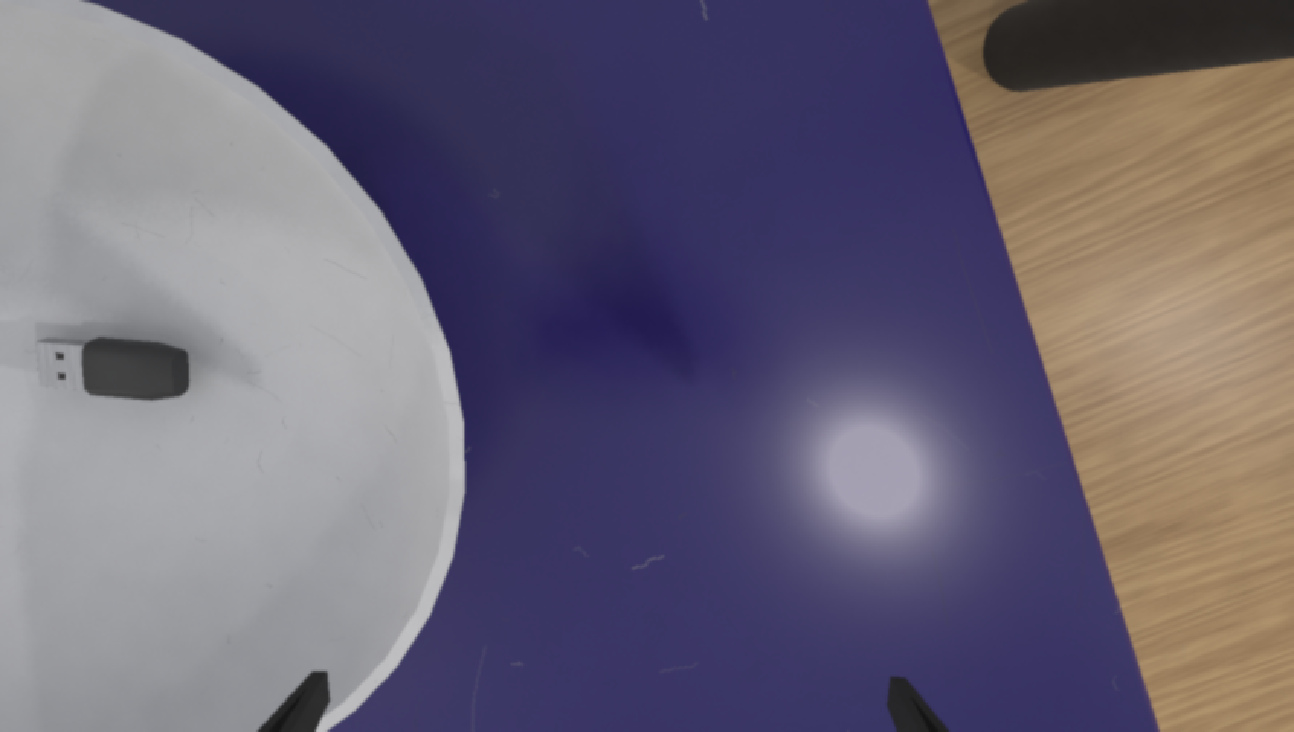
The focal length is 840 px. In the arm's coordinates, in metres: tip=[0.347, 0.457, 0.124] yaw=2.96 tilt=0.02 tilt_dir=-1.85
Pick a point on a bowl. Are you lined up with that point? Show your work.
Bowl: at (272, 427)
Where the gripper would land: (616, 497)
Error right in the image ≈ -0.088 m
Error up in the image ≈ 0.019 m
Image right, in the arm's axes = (cos(yaw), sin(yaw)) = (cos(2.96), sin(2.96)) = (-0.984, 0.181)
Image up, in the arm's axes = (-sin(yaw), cos(yaw)) = (-0.181, -0.984)
Move = error right * image right + error up * image up = -0.088 * (-0.984, 0.181) + 0.019 * (-0.181, -0.984) = (0.083, -0.035) m
Target = tip + move = (0.347, 0.457) + (0.083, -0.035) = (0.430, 0.422) m
Length of the move = sqrt(0.083^2 + (-0.035)^2) = 0.090 m
Lined up (within 0.02 m)? 0.090 >= 0.02, so no
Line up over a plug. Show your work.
Plug: at (113, 368)
Where the gripper would land: (616, 497)
Error right in the image ≈ -0.120 m
Error up in the image ≈ 0.037 m
Image right, in the arm's axes = (cos(yaw), sin(yaw)) = (cos(2.96), sin(2.96)) = (-0.984, 0.181)
Image up, in the arm's axes = (-sin(yaw), cos(yaw)) = (-0.181, -0.984)
Move = error right * image right + error up * image up = -0.120 * (-0.984, 0.181) + 0.037 * (-0.181, -0.984) = (0.111, -0.058) m
Target = tip + move = (0.347, 0.457) + (0.111, -0.058) = (0.458, 0.399) m
Length of the move = sqrt(0.111^2 + (-0.058)^2) = 0.125 m
Lined up to begin with (within 0.02 m)? 0.125 >= 0.02, so no
